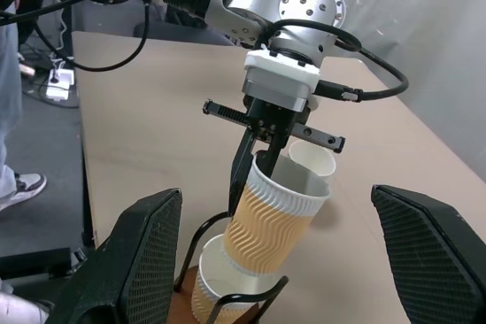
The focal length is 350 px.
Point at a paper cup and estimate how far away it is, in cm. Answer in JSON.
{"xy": [276, 209], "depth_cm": 25.7}
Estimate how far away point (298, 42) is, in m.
0.272
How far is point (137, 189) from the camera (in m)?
0.461
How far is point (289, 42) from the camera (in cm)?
27.2
